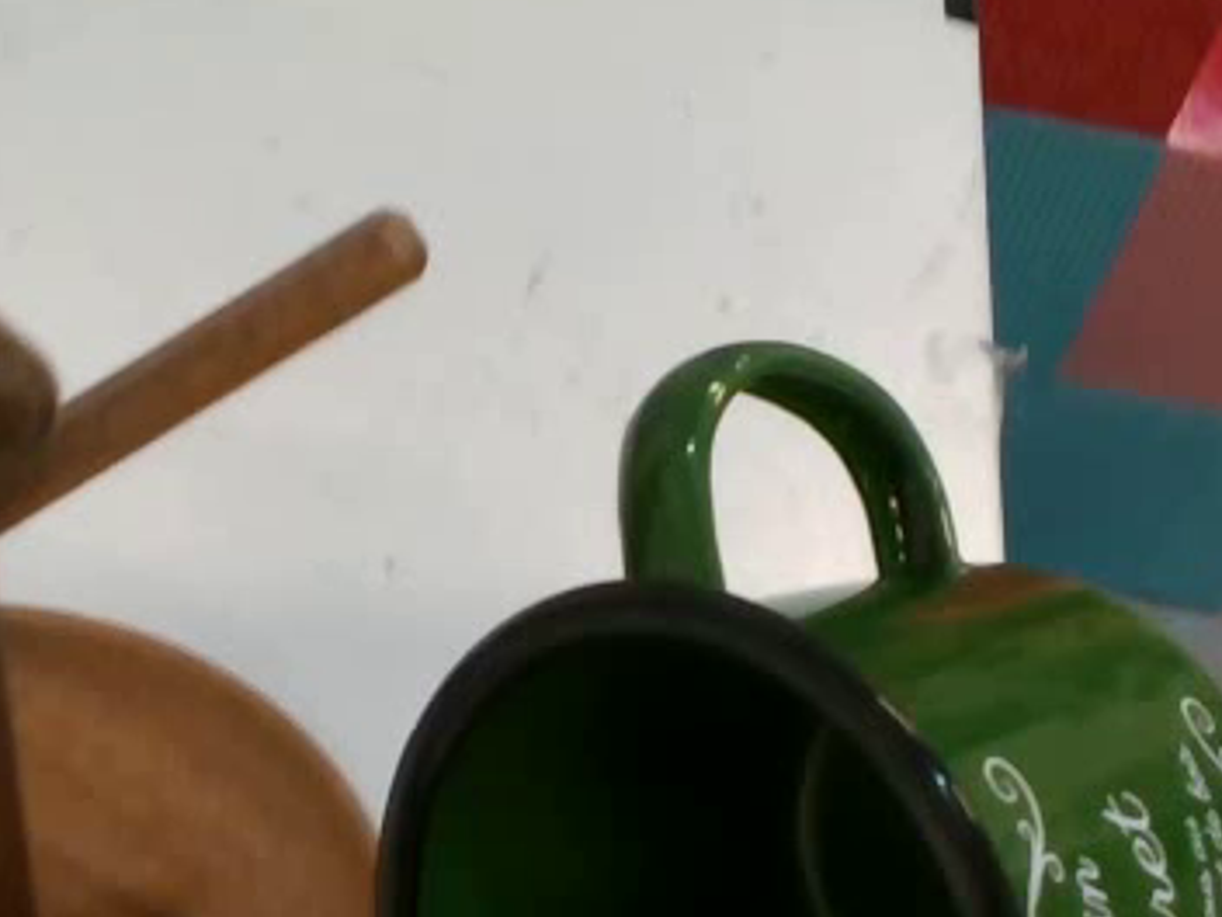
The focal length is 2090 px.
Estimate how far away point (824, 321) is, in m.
0.501
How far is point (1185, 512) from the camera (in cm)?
120.2
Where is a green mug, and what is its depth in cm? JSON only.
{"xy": [720, 849], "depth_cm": 25.3}
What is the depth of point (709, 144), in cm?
52.7
